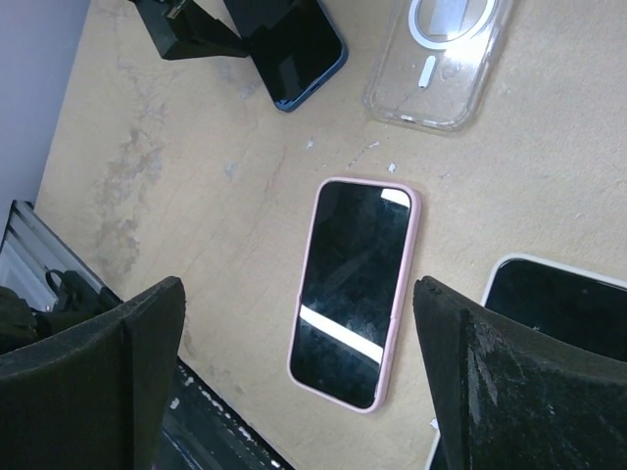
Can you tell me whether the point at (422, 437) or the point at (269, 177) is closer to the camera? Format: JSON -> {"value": "point at (422, 437)"}
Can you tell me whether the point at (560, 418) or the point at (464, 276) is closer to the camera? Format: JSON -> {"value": "point at (560, 418)"}
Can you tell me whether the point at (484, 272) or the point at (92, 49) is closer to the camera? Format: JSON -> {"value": "point at (484, 272)"}
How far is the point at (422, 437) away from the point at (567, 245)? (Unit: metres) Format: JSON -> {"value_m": 0.142}
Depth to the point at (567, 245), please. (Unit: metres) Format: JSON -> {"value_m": 0.228}
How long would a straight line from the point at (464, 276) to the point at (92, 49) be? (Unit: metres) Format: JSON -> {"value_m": 0.515}
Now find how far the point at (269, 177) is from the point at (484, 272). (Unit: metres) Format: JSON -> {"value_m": 0.179}
